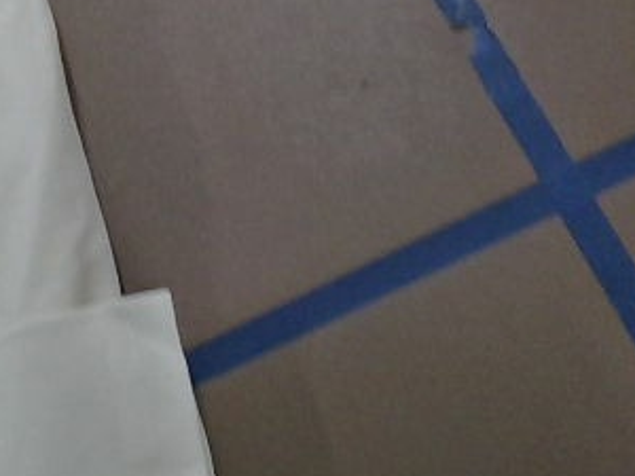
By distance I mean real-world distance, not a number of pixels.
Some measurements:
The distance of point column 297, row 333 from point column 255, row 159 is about 5.2 cm.
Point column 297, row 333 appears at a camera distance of 26.5 cm.
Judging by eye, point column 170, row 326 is 25.2 cm from the camera.
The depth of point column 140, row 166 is 28.2 cm.
